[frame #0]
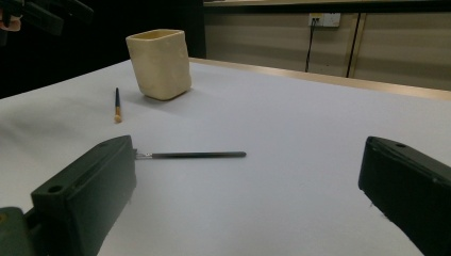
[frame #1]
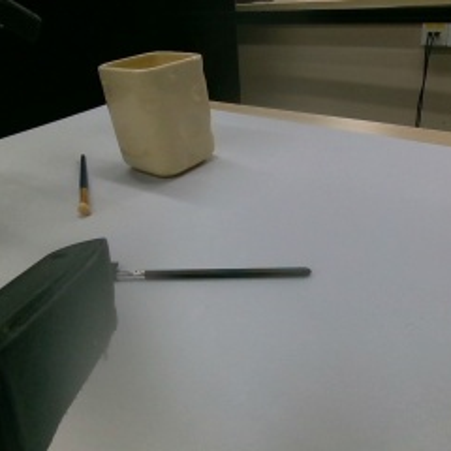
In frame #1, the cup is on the left.
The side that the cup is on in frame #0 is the left.
